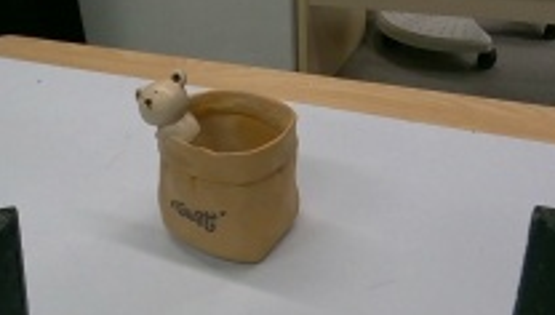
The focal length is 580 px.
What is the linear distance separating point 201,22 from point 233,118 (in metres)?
1.39

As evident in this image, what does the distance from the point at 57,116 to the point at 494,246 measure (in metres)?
0.36

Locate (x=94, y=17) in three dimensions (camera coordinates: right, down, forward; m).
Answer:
(-0.570, -0.435, 1.783)

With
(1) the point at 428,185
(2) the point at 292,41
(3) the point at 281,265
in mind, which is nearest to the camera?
(3) the point at 281,265

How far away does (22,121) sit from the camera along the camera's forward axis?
49.5 cm

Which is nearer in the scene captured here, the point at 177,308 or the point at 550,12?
the point at 177,308

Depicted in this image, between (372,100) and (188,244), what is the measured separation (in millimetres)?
261

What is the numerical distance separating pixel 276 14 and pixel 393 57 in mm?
579

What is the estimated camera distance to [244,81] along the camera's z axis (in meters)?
0.58

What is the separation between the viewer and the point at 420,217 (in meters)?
0.36

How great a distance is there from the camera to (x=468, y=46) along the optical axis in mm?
1892

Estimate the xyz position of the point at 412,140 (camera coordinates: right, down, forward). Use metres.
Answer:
(0.097, -0.012, 0.439)

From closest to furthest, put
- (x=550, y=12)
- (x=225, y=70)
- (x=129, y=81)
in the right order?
1. (x=129, y=81)
2. (x=225, y=70)
3. (x=550, y=12)

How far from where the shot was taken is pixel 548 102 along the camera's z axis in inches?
67.53

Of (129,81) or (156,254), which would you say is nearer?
(156,254)

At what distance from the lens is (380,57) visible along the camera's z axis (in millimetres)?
2028

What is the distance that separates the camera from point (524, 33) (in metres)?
2.12

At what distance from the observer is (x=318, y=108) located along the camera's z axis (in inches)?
19.18

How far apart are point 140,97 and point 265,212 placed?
0.09m

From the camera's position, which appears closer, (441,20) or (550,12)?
(550,12)

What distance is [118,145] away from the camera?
0.45 metres

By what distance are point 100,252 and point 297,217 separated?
0.12 meters

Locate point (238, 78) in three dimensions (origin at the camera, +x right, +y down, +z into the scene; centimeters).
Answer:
(-4.1, -7.9, 59.1)
